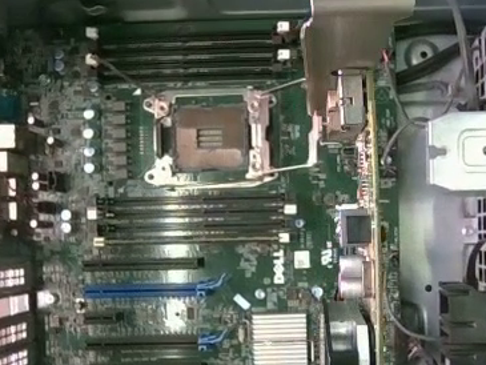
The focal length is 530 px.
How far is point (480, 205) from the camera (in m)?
0.404
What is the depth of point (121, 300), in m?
0.409
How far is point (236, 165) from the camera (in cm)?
40.3
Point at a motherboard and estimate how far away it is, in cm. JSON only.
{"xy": [193, 239], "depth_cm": 40.4}
